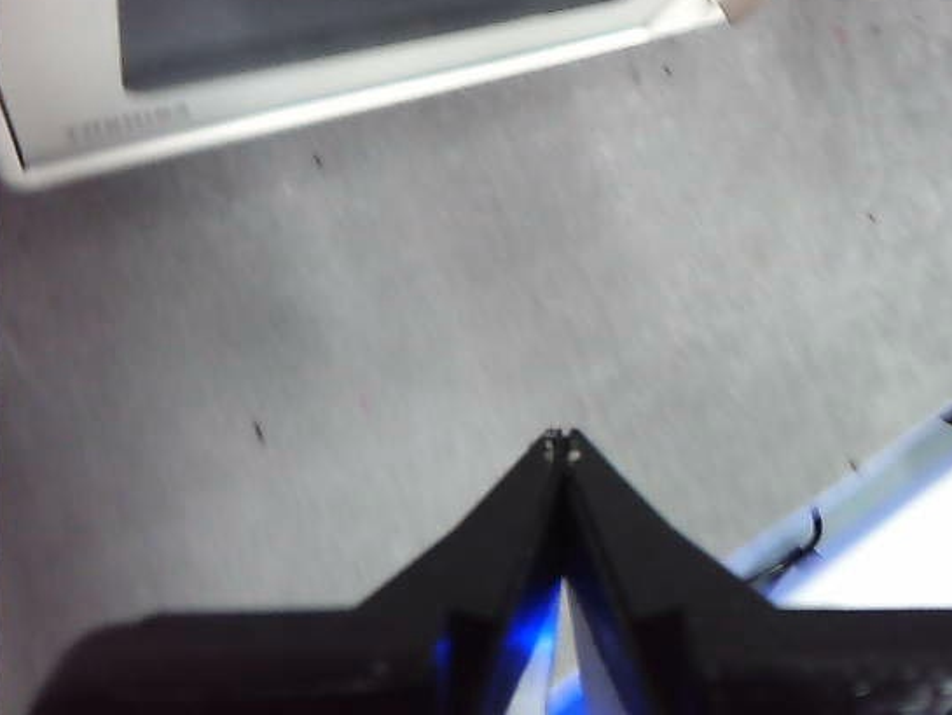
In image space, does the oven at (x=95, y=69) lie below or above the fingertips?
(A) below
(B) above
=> B
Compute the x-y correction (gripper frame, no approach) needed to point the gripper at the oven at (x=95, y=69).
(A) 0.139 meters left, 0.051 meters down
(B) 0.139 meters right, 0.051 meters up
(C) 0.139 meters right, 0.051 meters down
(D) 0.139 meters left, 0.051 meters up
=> D
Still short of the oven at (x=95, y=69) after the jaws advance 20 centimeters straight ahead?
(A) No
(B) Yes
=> A
